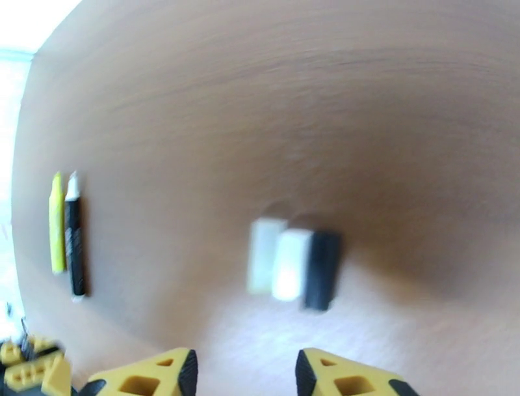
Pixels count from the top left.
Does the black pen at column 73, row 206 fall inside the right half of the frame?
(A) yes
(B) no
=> (B)
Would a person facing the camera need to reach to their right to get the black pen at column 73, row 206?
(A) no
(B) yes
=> (B)
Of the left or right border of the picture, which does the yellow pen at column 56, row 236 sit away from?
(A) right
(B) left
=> (A)
